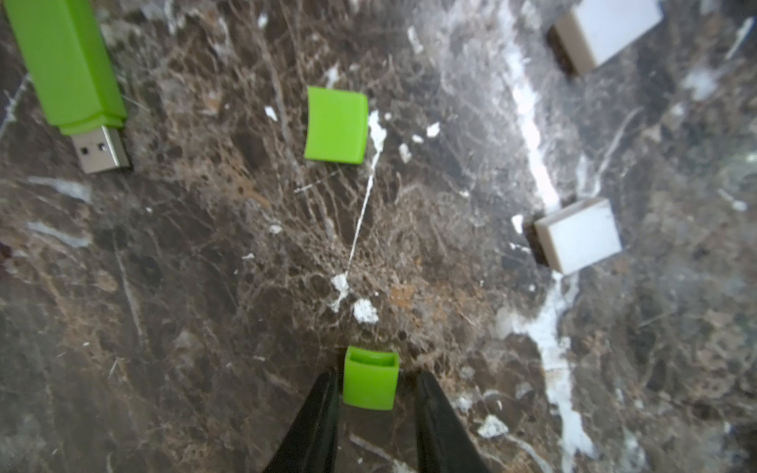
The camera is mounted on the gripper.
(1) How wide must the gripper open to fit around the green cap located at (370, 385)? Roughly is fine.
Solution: about 2 centimeters
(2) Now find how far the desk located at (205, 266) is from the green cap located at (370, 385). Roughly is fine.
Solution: about 7 centimeters
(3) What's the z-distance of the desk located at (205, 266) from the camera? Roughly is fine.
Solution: about 9 centimeters
